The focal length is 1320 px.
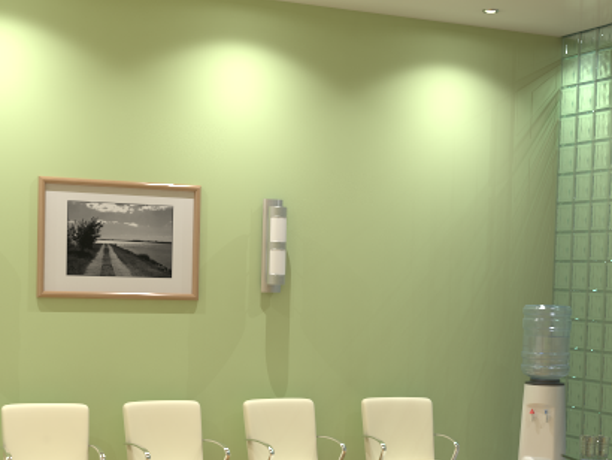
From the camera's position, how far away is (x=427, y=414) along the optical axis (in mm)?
8506

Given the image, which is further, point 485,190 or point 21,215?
point 485,190

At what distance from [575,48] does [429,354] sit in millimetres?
2331

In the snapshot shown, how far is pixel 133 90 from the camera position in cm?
795

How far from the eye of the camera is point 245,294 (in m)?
8.25

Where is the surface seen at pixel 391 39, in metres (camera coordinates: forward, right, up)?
(8.73, 0.56, 1.23)

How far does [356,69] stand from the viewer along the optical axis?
339 inches

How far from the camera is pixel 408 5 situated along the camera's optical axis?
27.6 ft

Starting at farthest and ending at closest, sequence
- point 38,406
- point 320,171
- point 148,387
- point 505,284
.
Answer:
point 505,284 > point 320,171 > point 148,387 > point 38,406

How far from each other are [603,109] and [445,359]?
1.95 m

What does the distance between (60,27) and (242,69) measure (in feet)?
3.78

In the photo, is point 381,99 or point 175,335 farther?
point 381,99

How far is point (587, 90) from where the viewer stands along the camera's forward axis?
903 centimetres

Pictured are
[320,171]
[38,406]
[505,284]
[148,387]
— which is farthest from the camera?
[505,284]

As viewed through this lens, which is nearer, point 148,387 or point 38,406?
point 38,406

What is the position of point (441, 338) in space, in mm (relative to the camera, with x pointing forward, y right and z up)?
(8862, 908, -727)

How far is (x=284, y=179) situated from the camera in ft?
27.5

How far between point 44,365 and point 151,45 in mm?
2000

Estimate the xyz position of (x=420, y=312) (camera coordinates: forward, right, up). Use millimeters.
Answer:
(8794, 761, -552)

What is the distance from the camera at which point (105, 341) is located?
25.7 ft

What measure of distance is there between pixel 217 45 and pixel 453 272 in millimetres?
2194

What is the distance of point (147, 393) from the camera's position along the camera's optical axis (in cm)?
794

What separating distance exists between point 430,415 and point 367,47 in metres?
2.41
